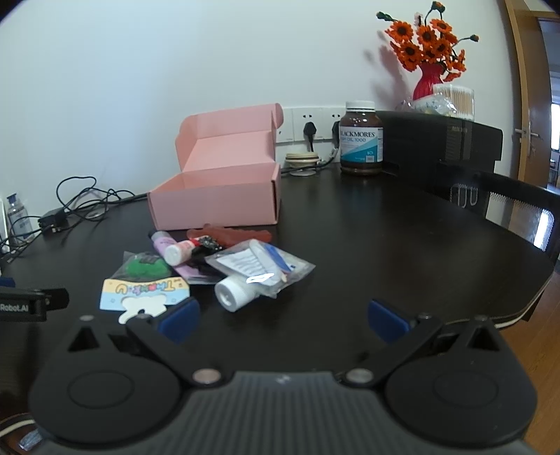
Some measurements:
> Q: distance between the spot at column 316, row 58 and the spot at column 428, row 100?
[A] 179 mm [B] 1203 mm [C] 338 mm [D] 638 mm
C
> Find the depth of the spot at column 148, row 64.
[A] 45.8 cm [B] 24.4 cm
A
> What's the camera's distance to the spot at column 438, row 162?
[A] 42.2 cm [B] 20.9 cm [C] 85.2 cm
A
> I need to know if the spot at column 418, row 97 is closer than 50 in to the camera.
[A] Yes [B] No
A
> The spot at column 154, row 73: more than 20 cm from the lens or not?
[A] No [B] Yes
B
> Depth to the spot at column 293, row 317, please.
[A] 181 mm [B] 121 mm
A
